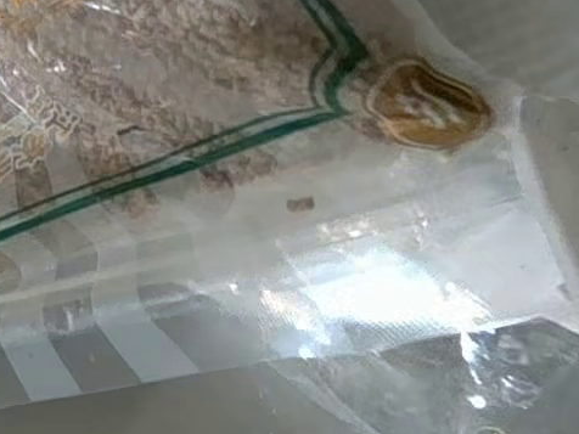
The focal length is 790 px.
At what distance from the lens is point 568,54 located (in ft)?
0.580

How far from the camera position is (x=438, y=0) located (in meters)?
0.177

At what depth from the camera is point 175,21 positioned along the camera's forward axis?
0.167 m

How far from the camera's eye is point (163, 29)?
16.9 cm

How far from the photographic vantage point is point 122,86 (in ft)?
0.577
